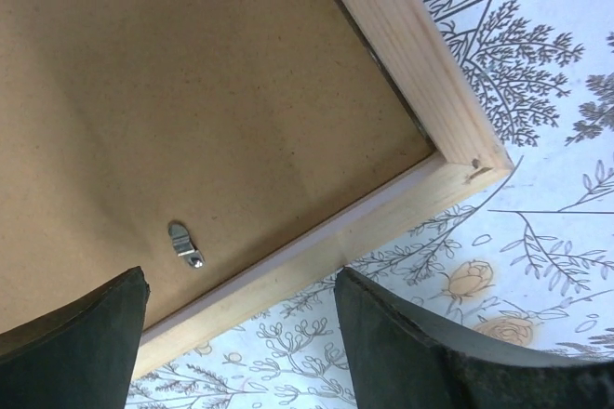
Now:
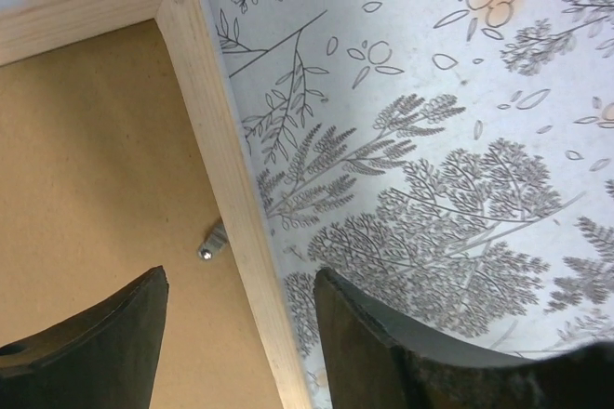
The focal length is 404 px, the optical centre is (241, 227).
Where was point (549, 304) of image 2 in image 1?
[575, 127]
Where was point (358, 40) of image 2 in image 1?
out of view
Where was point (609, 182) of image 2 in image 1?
out of view
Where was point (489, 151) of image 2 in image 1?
out of view
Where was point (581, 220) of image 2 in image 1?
out of view
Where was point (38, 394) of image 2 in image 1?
on the gripper
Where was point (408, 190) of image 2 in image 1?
out of view
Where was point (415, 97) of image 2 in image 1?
out of view
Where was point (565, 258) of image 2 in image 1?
[611, 36]
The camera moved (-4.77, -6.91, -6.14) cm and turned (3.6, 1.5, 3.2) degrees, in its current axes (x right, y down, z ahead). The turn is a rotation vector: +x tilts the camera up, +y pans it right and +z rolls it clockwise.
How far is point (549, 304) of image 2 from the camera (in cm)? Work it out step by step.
Same point in image 1: (575, 127)
Lens distortion: small
Without the rotation = (575, 127) rotated by (-3.6, -1.5, -3.2) degrees = (548, 138)
Parallax in y = 138 - 304 = -166 px
Pixels from centre = 138 - 227 = -89 px
Depth = (focal length * move down - pixels from centre * move ahead) / parallax = (404 * (-6.91) - (-89) * (-6.14)) / (-166) = (-2791.64 - 546.46) / (-166) = -3338.1 / (-166) = 20.1 cm
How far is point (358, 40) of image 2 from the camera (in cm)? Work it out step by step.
Same point in image 1: out of view, so can't triangulate
Estimated depth ~ 14.5 cm
